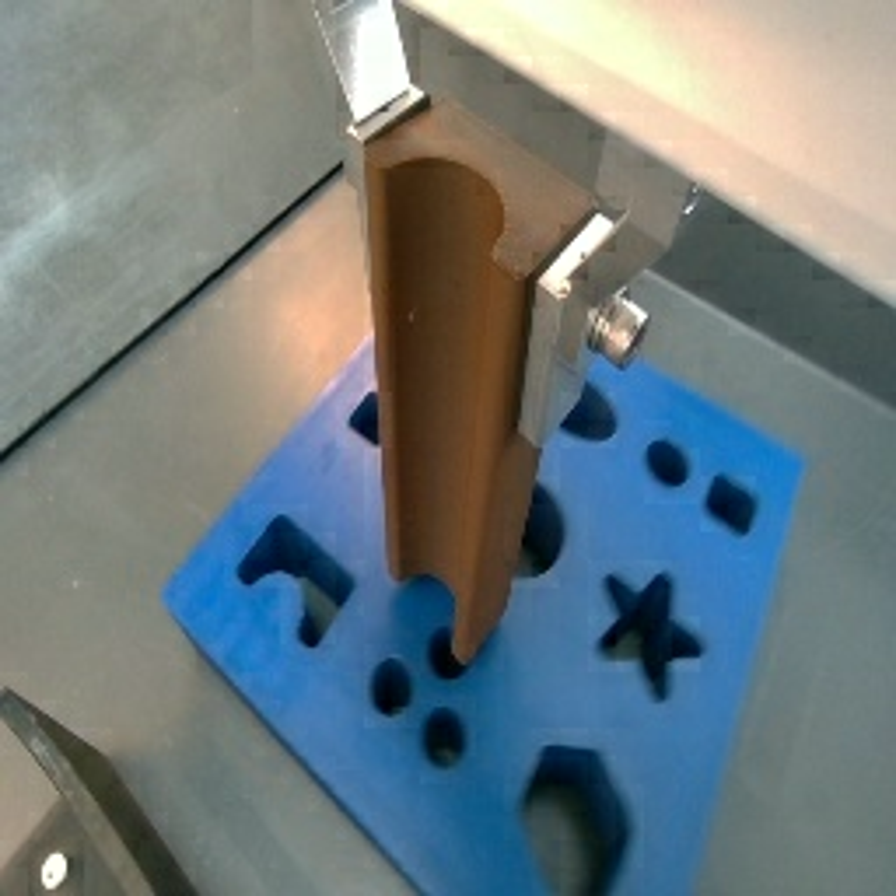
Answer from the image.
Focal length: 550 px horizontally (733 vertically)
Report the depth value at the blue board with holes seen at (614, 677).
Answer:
229 mm
